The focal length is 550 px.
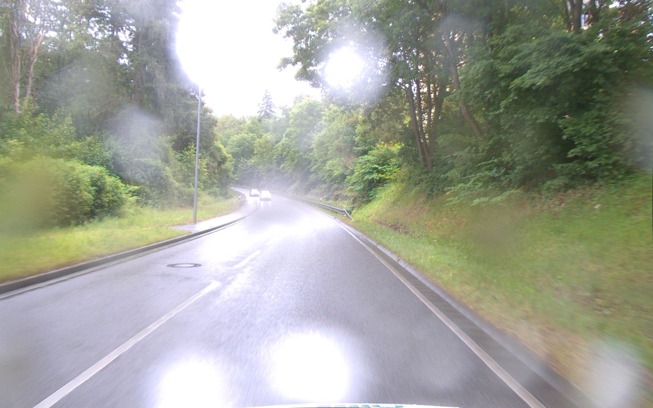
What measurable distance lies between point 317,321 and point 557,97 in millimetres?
11608

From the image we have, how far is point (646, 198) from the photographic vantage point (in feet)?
41.7

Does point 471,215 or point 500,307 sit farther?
point 471,215

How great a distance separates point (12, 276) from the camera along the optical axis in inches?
360

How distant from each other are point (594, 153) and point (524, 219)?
2559mm

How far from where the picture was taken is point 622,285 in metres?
8.81

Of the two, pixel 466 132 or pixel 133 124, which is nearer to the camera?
pixel 466 132

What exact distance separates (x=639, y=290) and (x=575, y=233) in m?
4.55

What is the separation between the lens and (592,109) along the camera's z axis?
15.3 m

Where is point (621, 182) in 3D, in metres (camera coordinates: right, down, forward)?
(7.59, -0.46, 14.38)

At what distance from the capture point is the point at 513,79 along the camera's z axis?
16420 mm

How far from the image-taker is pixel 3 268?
370 inches

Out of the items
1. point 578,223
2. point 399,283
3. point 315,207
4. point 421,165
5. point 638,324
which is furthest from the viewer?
point 315,207

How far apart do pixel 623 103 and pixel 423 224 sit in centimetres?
1150

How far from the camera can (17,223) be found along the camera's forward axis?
19.2 metres

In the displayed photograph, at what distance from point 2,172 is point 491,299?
17.3m

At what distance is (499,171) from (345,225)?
13723 millimetres

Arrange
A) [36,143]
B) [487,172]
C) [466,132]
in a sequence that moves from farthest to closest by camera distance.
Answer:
[36,143] → [466,132] → [487,172]

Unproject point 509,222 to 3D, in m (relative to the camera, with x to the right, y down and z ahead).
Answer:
(5.57, 0.65, 17.24)

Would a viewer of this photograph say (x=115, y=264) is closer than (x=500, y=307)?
No

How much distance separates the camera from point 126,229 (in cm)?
1946

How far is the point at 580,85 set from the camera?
50.0 ft

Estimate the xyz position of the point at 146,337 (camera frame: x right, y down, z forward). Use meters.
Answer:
(-2.08, 1.46, 6.15)
